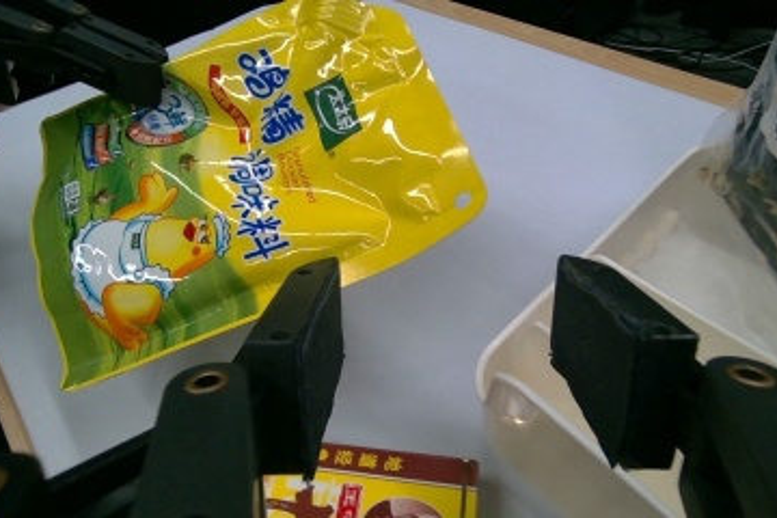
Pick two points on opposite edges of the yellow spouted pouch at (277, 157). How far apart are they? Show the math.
Real size: about 20.5 cm
Edges: (36, 251), (438, 95)
Size in pixels = sqrt((438 - 36)^2 + (251 - 95)^2) = 431 px
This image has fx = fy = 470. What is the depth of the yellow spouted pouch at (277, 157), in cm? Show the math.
Distance = focal length * real size / size in pixels = 470 * 20.5 / 431 = 22.4 cm
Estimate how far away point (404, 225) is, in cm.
20.4
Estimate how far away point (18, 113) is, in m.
0.464
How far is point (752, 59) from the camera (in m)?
1.639
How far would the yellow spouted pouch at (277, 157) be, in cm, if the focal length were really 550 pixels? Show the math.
Distance = focal length * real size / size in pixels = 550 * 20.5 / 431 = 26.2 cm
